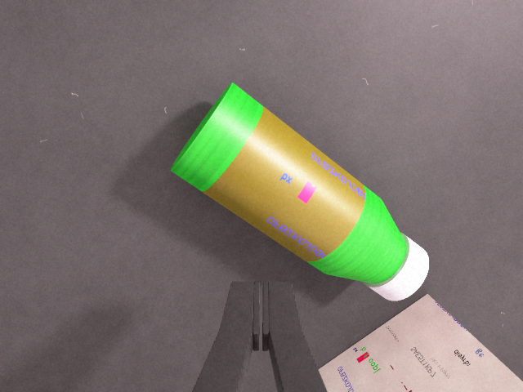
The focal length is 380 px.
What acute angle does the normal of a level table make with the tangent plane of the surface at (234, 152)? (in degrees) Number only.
87
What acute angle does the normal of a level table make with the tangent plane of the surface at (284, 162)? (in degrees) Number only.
64
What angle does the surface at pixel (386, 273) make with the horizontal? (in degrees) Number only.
23
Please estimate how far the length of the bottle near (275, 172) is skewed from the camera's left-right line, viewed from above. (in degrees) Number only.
37
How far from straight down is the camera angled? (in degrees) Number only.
18
